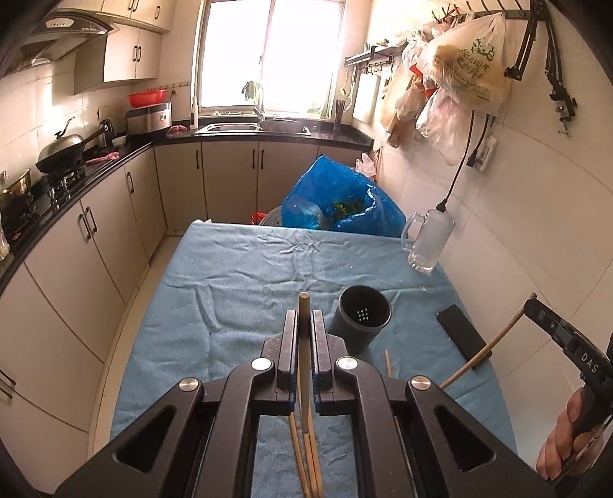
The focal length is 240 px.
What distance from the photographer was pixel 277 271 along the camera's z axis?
506mm

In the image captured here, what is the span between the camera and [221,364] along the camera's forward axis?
324mm

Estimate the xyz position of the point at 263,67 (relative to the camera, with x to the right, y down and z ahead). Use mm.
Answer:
(-336, -1539, 1447)

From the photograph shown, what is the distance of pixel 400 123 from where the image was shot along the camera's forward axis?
0.875 m

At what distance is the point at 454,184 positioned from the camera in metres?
0.660

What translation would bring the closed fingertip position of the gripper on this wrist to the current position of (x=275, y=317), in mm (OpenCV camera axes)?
(-52, 76, 283)

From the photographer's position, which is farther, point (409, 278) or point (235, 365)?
point (409, 278)

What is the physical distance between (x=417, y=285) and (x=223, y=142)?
52.22 inches

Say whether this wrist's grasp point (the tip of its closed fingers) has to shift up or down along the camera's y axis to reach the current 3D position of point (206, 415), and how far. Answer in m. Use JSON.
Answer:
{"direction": "down", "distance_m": 0.020}

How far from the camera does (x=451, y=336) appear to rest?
1.345 ft

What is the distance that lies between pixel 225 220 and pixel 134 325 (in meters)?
0.968

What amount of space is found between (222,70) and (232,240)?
1810 millimetres

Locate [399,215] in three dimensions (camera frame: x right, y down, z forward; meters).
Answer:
(0.358, -0.153, 0.833)

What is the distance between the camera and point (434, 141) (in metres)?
0.607

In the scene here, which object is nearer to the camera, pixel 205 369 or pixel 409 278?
pixel 205 369

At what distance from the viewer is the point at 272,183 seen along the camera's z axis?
4.863 feet

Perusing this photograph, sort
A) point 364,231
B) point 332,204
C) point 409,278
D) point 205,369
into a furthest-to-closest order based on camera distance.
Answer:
1. point 332,204
2. point 364,231
3. point 409,278
4. point 205,369

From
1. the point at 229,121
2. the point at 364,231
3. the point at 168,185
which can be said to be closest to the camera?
the point at 364,231

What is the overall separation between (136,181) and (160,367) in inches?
49.57

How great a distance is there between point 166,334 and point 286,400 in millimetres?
369

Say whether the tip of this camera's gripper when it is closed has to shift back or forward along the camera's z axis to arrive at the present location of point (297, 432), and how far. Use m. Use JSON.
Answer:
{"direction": "forward", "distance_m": 0.129}

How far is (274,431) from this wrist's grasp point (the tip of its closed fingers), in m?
0.246

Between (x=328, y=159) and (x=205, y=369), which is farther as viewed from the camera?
(x=328, y=159)

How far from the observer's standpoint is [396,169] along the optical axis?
106.3 cm

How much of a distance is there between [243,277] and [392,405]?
441 millimetres

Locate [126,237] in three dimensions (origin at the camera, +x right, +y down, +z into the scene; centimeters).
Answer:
(-100.4, -10.8, 104.6)

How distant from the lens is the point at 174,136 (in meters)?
1.230
